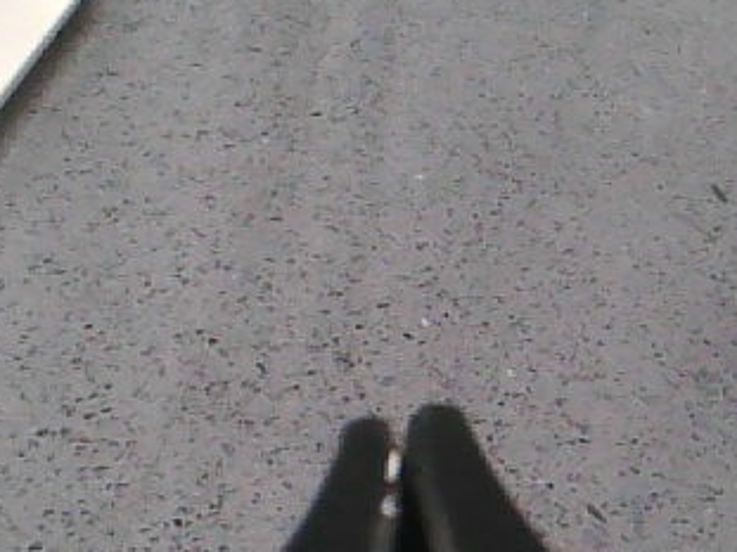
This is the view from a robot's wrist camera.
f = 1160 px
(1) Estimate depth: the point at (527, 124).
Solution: 46.4 centimetres
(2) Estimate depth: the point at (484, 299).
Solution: 38.8 centimetres
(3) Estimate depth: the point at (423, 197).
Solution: 41.9 centimetres
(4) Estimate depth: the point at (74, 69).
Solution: 43.1 centimetres
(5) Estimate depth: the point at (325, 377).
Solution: 35.2 centimetres
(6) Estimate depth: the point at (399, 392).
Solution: 35.3 centimetres
